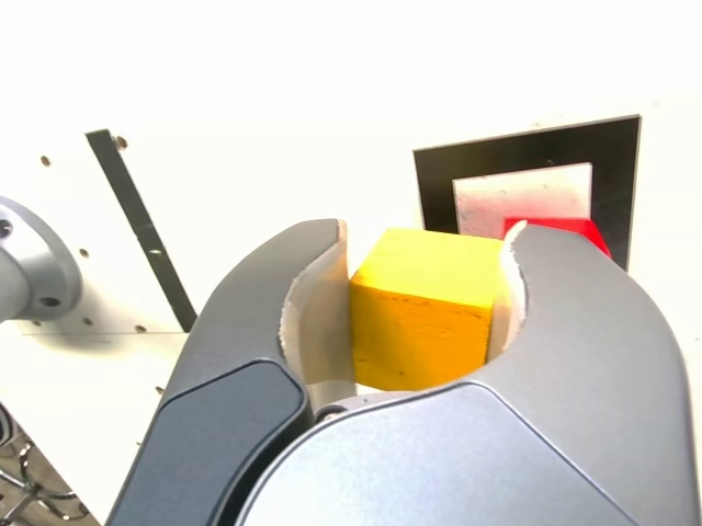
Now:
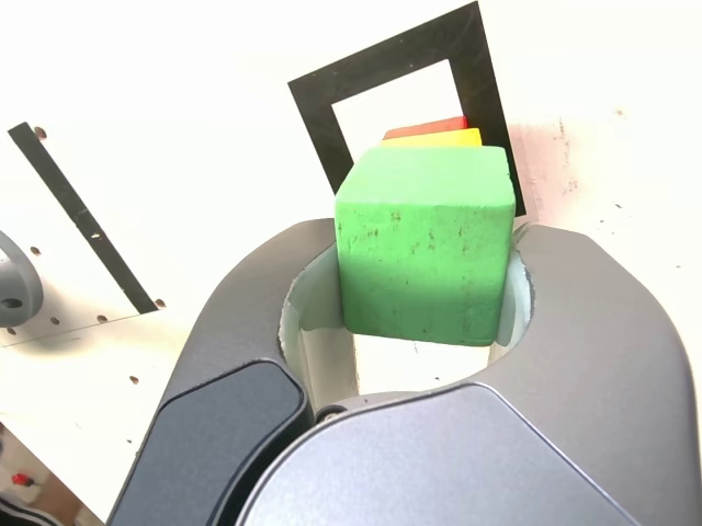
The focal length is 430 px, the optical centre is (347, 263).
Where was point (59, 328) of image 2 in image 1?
[91, 329]
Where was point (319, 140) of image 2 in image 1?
[429, 211]
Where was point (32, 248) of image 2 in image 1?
[81, 250]
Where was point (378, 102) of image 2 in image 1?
[504, 189]
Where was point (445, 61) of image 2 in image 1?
[588, 164]
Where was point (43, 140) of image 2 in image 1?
[122, 150]
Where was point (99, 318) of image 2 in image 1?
[137, 327]
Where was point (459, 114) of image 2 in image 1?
[585, 216]
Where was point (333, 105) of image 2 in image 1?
[455, 181]
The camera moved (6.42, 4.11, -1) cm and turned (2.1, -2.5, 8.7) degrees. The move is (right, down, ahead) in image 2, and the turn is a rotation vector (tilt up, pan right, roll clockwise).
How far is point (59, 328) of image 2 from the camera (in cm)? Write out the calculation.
In image 1: (91, 329)
Lens distortion: small
With the camera's turn undone = (91, 329) rotated by (-2.1, 2.5, -8.7) degrees = (128, 379)
Shift in x = 128 - 59 = 69 px
Pixels from centre = 128 - 347 = -219 px
Depth = (focal length · move right - pixels from centre · move ahead) / shift = (430 · 6.42 - (-219) · (-1)) / 69 = (2760.6 - 219) / 69 = 2541.6 / 69 = 36.8 cm
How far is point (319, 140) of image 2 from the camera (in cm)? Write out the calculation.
In image 1: (429, 211)
Lens distortion: small
With the camera's turn undone = (429, 211) rotated by (-2.1, 2.5, -8.7) degrees = (440, 213)
Shift in x = 440 - 319 = 121 px
Pixels from centre = 440 - 347 = 93 px
Depth = (focal length · move right - pixels from centre · move ahead) / shift = (430 · 6.42 - 93 · (-1)) / 121 = (2760.6 - (-93)) / 121 = 2853.6 / 121 = 23.6 cm
